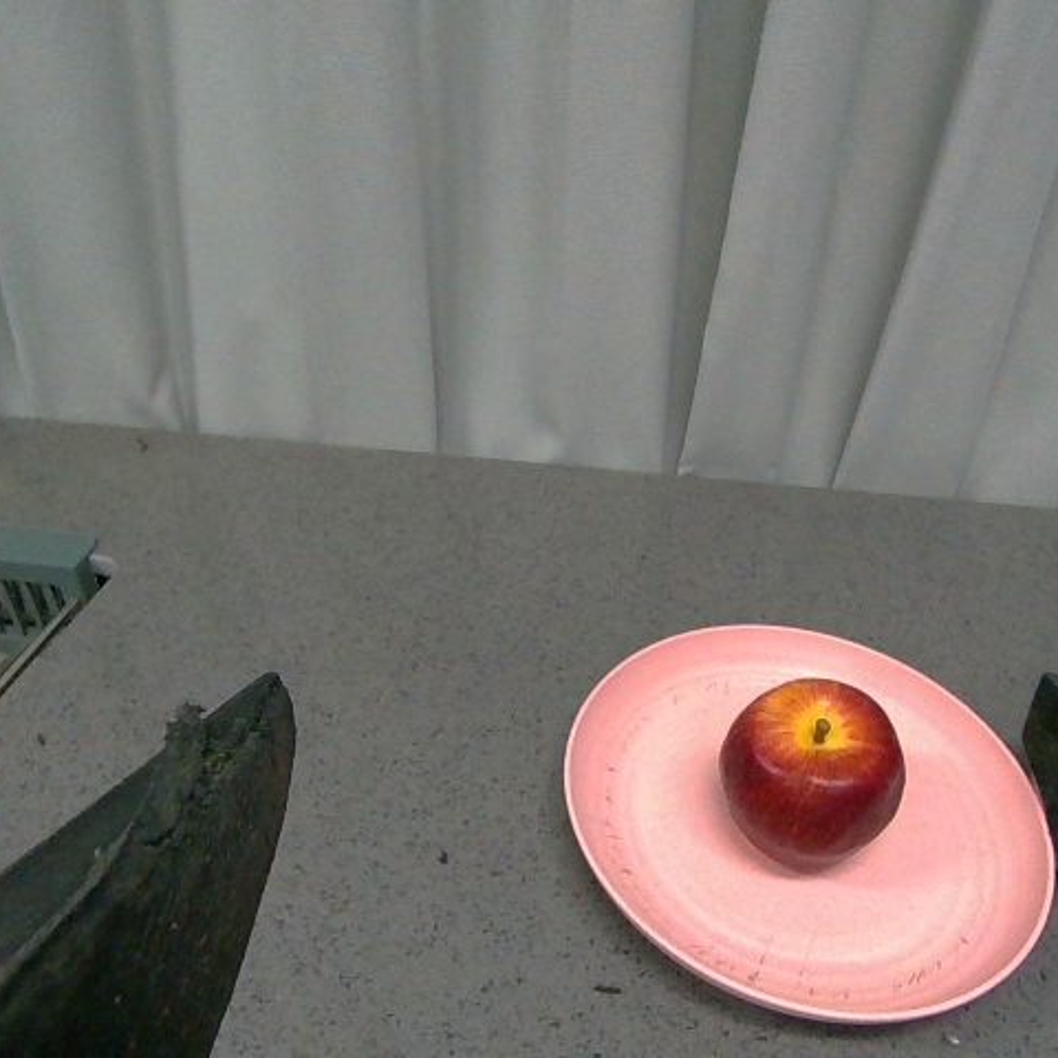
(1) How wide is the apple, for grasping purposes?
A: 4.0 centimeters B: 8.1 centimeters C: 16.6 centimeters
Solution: B: 8.1 centimeters
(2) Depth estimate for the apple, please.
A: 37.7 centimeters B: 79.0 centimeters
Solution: A: 37.7 centimeters
